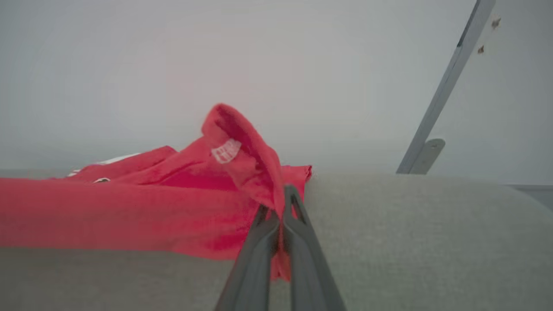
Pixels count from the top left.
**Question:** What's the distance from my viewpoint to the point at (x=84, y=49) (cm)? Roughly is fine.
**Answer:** 30

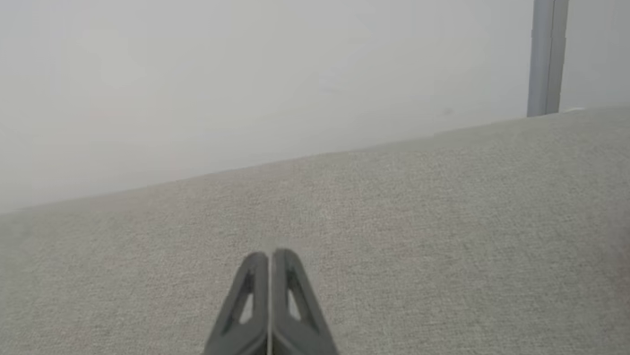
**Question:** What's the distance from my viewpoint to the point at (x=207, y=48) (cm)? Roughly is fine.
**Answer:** 58

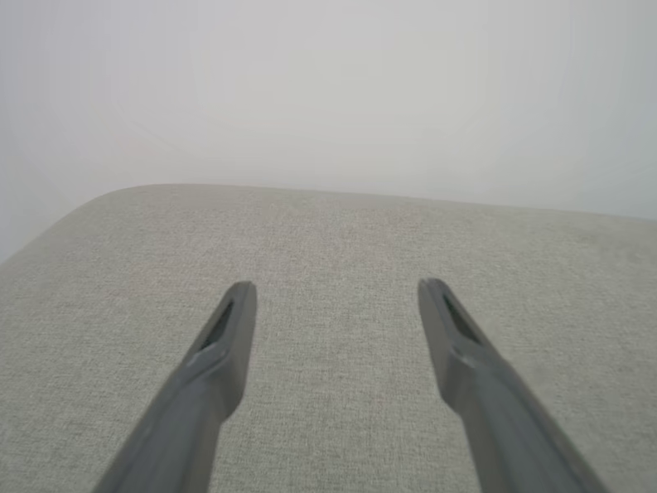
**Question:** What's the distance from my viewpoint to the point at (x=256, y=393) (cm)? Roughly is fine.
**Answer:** 25

